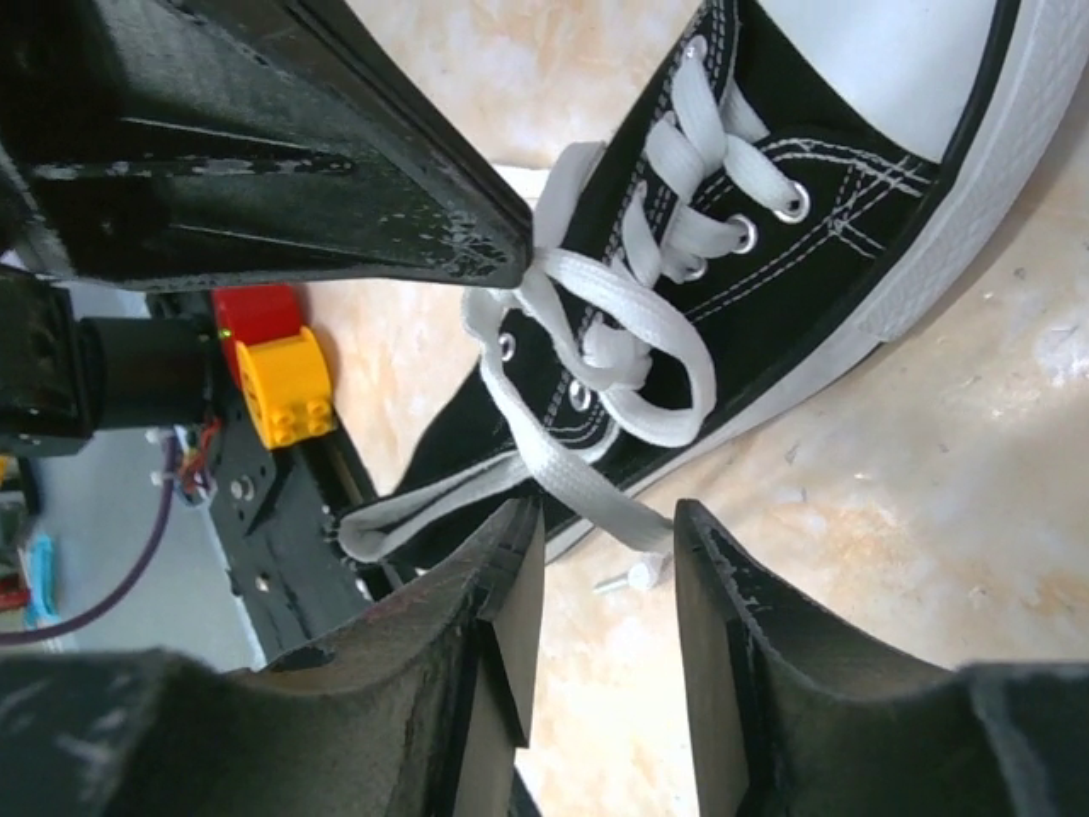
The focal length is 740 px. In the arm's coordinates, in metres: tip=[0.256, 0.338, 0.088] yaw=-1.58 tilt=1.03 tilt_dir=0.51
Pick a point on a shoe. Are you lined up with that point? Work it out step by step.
Shoe: at (756, 237)
Spot straight below the gripper: (621, 511)
Gap right in the picture ~ 0.011 m
Gap up in the picture ~ 0.061 m
Picture right, in the arm's axes = (cos(yaw), sin(yaw)) = (cos(-1.58), sin(-1.58)) = (-0.009, -1.000)
Picture up, in the arm's axes = (-sin(yaw), cos(yaw)) = (1.000, -0.009)
Move = gap right * picture right + gap up * picture up = 0.011 * (-0.009, -1.000) + 0.061 * (1.000, -0.009) = (0.061, -0.012) m
New position = tip + move = (0.256, 0.338) + (0.061, -0.012) = (0.317, 0.326) m
Length of the move = sqrt(0.061**2 + (-0.012)**2) = 0.062 m
Lined up (within 0.02 m)? 0.062 >= 0.02, so no
